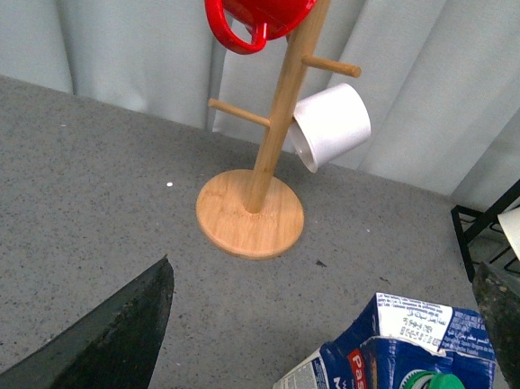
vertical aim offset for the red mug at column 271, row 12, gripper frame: up 62 mm
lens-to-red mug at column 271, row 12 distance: 219 mm
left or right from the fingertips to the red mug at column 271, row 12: left
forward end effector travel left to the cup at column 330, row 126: 247 mm
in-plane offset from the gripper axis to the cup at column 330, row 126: right 30 mm / down 33 mm
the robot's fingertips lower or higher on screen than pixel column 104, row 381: higher
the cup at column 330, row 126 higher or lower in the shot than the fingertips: higher
